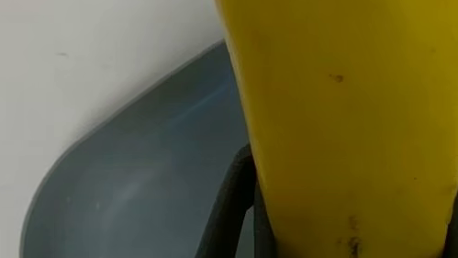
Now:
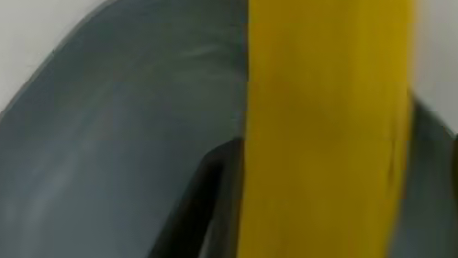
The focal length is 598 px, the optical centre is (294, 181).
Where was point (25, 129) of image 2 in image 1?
[99, 136]
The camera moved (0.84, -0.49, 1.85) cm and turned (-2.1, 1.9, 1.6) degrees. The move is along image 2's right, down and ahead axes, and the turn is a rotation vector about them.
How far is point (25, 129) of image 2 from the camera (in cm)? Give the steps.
In image 1: (99, 136)
Lens distortion: small
Corrected for the turn = (99, 136) rotated by (2.1, -1.9, -1.6) degrees = (75, 119)
Parallax in x = 75 - 25 = 50 px
Pixels from centre = 75 - 294 = -219 px
Depth = (focal length * move right - pixels from centre * move ahead) / parallax = (598 * 0.84 - (-219) * 1.85) / 50 = (502.32 - (-405.15)) / 50 = 907.47 / 50 = 18.1 cm
